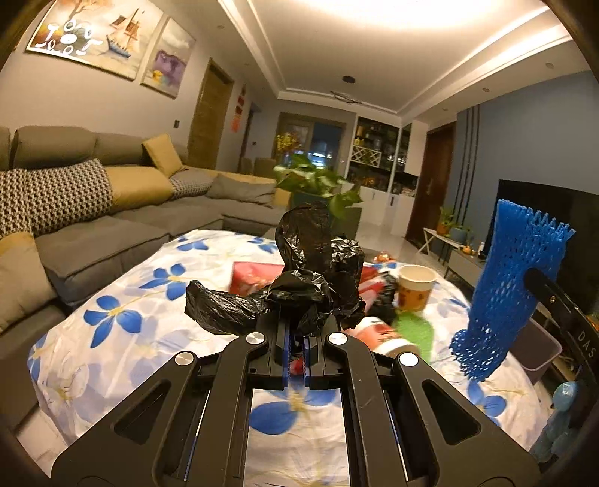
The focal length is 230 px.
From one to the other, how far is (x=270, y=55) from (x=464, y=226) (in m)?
3.71

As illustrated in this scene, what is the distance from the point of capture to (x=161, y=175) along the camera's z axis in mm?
1462

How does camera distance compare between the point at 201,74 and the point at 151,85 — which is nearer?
the point at 151,85

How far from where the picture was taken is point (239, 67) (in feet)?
9.19

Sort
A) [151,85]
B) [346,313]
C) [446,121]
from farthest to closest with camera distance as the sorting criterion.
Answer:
[446,121] > [151,85] > [346,313]

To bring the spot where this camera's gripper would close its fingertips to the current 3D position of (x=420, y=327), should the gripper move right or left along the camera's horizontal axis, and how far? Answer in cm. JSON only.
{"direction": "right", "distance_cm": 18.7}

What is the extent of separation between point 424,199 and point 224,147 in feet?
11.98

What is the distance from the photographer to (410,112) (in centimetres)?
359.4

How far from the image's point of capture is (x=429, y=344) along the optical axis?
259 mm

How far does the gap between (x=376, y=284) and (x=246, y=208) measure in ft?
5.24

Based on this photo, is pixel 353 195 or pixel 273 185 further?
pixel 273 185

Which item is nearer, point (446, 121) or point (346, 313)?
point (346, 313)

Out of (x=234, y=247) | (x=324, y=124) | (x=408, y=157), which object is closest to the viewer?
(x=234, y=247)

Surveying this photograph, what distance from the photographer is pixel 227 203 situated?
1.80m

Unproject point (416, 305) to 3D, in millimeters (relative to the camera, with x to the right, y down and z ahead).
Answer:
(193, 105, 323)

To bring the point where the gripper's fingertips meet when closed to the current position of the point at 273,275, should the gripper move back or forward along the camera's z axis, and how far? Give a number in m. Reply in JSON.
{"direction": "forward", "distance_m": 0.171}

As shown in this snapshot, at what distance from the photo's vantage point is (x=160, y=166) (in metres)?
1.50

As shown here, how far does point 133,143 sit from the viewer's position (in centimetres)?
126.9

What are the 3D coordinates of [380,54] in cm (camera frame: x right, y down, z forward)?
(108.5, -241.4, 208.6)

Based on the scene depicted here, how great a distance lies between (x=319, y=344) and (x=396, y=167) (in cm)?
510.4

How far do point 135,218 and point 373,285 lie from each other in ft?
4.14

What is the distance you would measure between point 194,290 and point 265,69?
13.512 feet

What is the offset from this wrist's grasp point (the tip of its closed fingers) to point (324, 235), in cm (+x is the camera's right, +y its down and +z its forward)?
(1.6, -3.8, 0.2)

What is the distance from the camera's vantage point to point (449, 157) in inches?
115.06

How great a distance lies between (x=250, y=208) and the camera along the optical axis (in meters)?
1.82

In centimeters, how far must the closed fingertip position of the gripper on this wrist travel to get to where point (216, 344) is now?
15.0

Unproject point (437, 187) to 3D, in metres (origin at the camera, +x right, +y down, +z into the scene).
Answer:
(2.390, -0.882, 3.285)
